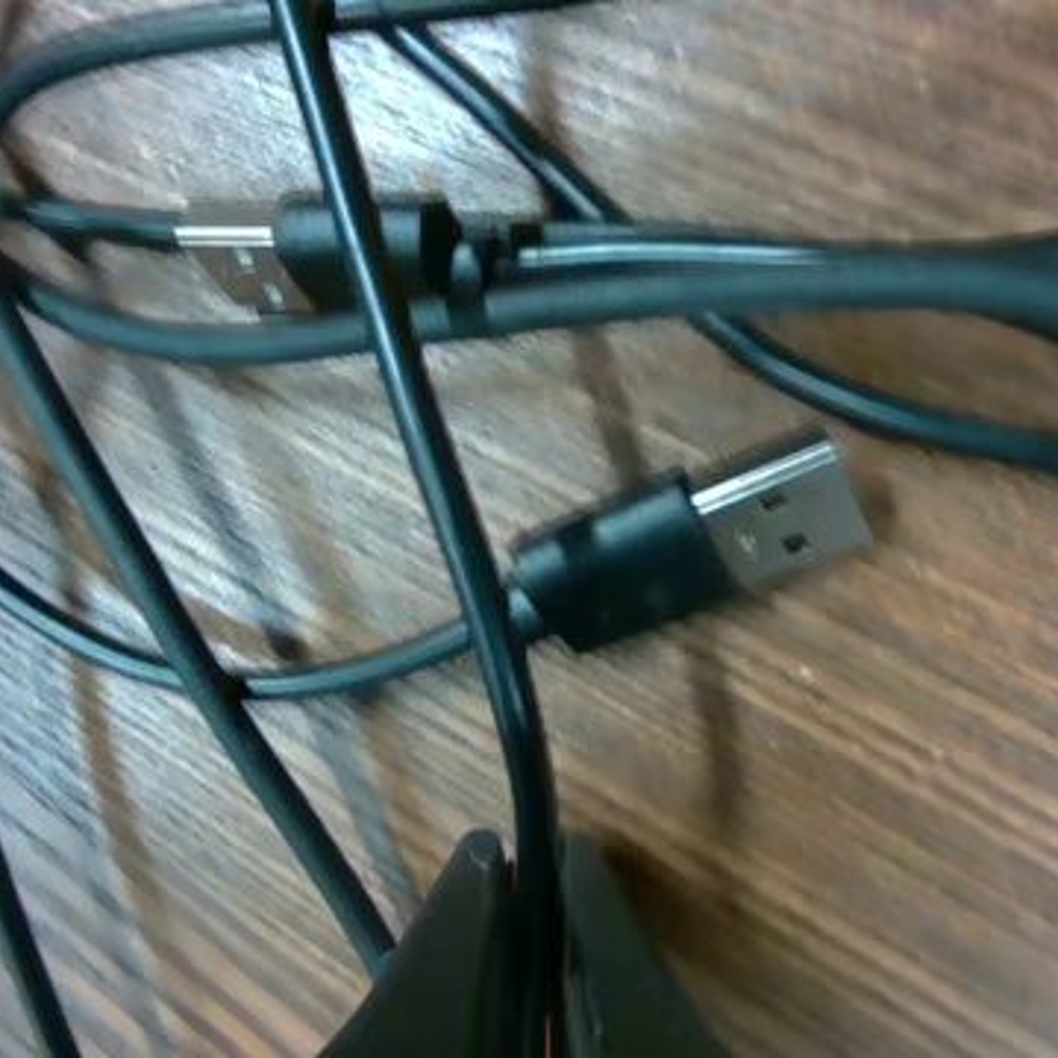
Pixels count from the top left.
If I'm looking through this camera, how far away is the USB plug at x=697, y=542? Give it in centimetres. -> 8.3 centimetres
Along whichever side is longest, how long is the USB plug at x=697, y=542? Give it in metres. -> 0.030 metres
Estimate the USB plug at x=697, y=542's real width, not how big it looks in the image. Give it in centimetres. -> 1.3 centimetres
